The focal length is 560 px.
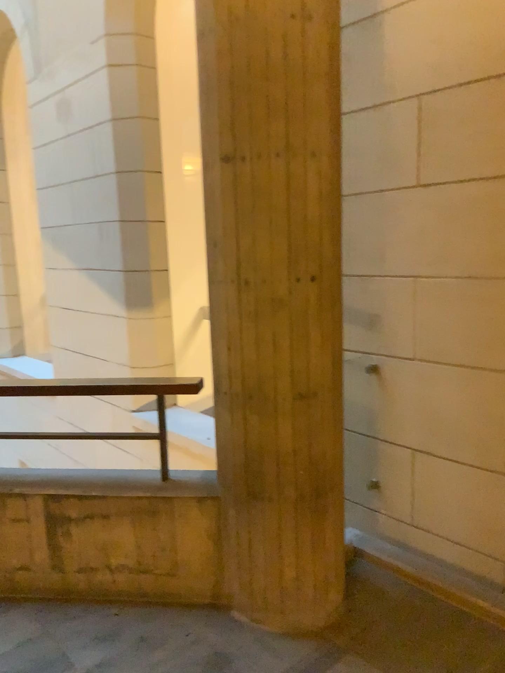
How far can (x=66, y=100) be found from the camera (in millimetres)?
4875

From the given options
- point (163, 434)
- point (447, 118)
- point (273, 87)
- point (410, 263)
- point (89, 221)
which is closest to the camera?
point (273, 87)

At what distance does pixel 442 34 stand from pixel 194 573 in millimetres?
2460

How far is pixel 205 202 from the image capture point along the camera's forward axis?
2090mm

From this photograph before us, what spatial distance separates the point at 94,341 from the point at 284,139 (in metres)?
3.49

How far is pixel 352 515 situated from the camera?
116 inches

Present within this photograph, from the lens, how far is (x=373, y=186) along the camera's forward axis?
263 cm

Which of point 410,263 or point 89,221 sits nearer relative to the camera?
point 410,263

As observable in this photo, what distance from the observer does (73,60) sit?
185 inches

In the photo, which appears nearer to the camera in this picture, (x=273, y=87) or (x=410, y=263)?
(x=273, y=87)

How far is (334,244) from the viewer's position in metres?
2.05

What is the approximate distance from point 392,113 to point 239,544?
6.43ft

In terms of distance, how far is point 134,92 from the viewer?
4.33 metres

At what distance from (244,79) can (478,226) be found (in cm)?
111

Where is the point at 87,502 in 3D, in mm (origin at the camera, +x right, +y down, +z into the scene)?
(-696, 732, 2361)

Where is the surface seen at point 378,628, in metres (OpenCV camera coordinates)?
(0.49, 1.15, 2.15)

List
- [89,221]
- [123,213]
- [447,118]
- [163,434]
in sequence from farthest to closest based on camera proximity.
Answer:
[89,221] > [123,213] > [163,434] > [447,118]

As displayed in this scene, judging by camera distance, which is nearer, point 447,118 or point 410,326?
point 447,118

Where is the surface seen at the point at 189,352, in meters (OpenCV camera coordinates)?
(-0.53, 0.20, 4.79)

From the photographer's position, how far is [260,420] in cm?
206

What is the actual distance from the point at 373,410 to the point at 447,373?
0.48m

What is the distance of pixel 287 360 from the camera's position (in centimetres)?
201

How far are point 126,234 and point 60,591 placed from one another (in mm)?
2788
